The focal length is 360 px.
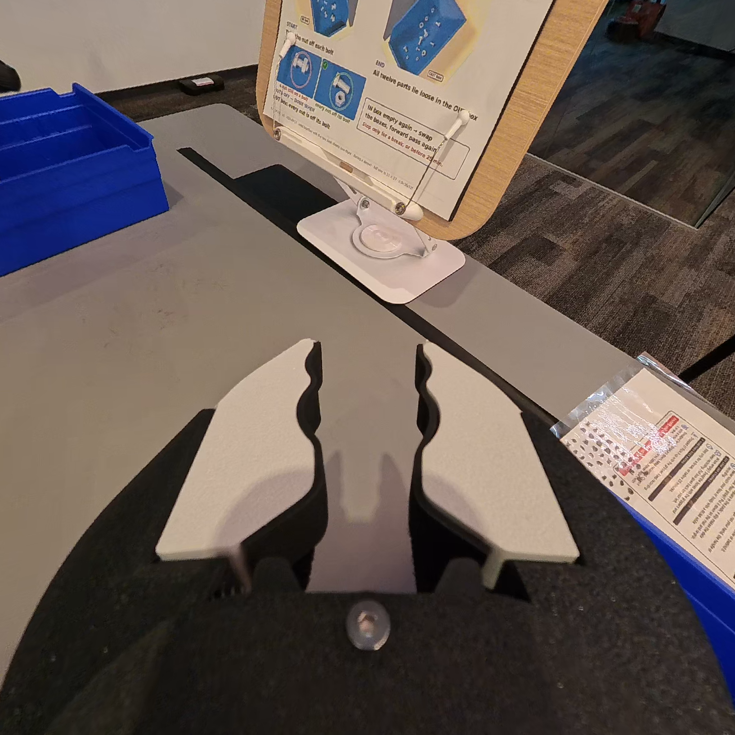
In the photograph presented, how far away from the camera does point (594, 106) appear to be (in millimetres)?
3131

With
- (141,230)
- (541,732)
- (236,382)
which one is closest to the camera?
(541,732)

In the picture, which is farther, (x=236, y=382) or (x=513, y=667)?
(x=236, y=382)

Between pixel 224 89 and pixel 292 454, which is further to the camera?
pixel 224 89

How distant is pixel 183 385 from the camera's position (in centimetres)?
38.4

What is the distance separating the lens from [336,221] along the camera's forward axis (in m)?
0.57

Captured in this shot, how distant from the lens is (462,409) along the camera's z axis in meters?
0.09

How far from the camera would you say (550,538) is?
6.3 cm

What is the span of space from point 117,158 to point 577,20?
49.7 cm

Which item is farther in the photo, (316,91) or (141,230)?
(141,230)

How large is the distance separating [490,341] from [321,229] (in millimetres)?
302

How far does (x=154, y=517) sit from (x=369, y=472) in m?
0.29

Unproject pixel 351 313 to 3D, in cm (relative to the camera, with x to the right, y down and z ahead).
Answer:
(-2.0, -6.9, 46.4)

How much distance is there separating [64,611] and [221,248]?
1.736ft

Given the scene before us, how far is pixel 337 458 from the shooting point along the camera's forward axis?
13.87 inches

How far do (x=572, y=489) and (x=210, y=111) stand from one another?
953 mm

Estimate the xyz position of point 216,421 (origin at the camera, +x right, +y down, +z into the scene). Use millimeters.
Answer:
(-37, 13, 88)

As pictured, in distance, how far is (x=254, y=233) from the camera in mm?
541

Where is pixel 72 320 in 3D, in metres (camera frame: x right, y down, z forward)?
(-0.339, -0.055, 0.422)

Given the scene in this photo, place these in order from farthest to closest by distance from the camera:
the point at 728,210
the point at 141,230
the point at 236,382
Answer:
the point at 728,210
the point at 141,230
the point at 236,382

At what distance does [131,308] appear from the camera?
43.8cm

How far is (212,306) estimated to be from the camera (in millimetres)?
452

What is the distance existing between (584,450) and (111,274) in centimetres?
59.8
